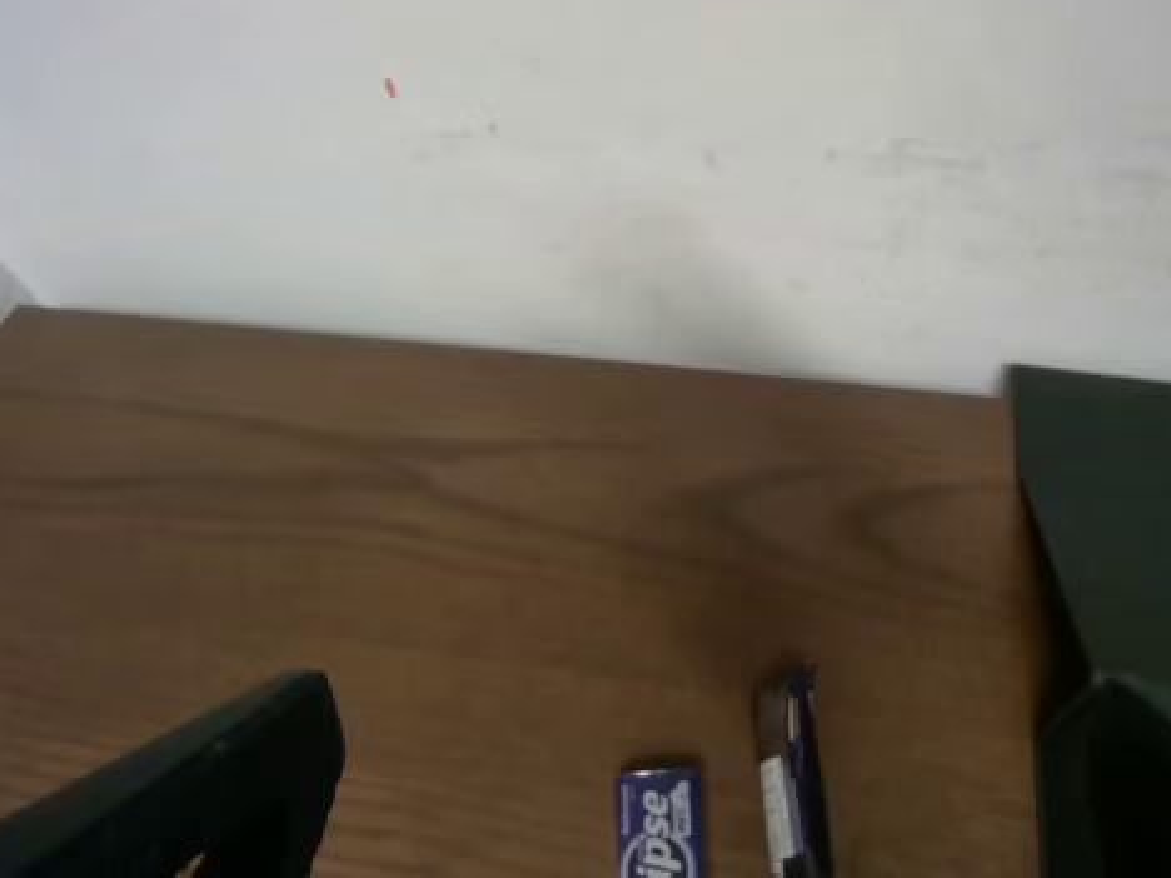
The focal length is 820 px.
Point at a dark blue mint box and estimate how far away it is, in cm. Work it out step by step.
Pixel: (659, 791)
Opposite edges: (619, 822), (701, 822)
Apparent size = 701 - 619 = 82 px
Actual size ≈ 3.6 cm
Distance = focal length × actual size / apparent size = 820 × 3.6 / 82 = 36.0 cm
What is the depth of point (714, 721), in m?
0.405
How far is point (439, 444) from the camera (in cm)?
50.8
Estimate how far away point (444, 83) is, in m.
0.435
